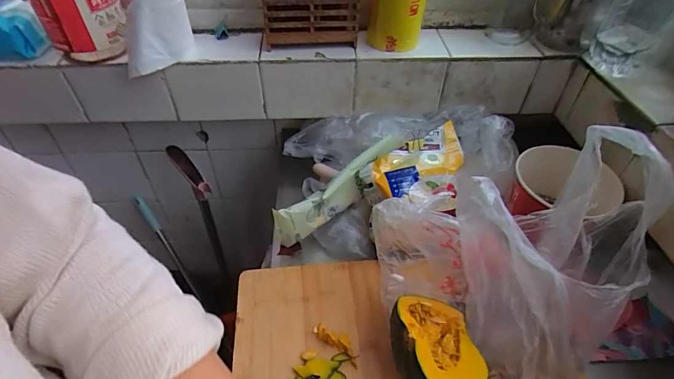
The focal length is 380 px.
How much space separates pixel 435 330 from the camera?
40.5cm

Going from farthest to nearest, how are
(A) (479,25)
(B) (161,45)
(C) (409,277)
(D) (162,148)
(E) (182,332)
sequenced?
(D) (162,148)
(A) (479,25)
(B) (161,45)
(C) (409,277)
(E) (182,332)

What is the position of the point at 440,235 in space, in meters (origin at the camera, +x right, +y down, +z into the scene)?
(0.124, 0.056, 0.458)

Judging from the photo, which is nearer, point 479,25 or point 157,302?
point 157,302

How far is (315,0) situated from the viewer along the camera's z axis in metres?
0.562

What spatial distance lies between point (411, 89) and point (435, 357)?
433 millimetres

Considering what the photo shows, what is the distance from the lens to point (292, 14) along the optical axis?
577 millimetres

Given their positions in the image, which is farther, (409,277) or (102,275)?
(409,277)

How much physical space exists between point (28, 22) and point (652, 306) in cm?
98.1

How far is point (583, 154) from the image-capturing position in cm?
39.2

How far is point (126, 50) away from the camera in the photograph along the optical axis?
589mm

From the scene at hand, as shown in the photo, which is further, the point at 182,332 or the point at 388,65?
the point at 388,65

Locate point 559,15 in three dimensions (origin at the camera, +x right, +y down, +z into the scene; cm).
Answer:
(35.4, -27.8, 60.9)

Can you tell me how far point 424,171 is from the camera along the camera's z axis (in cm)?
56.1

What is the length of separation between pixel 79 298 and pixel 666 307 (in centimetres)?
66.5

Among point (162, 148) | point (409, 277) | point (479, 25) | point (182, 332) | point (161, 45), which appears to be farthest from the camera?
point (162, 148)

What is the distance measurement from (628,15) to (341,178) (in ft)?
1.605

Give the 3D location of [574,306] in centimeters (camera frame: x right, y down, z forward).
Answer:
(24.3, 11.9, 39.1)

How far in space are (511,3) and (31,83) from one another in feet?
2.616

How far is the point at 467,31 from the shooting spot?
68.6 centimetres

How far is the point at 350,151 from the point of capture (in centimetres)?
65.4

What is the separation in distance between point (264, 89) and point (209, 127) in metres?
0.229

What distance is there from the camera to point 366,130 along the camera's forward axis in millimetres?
632
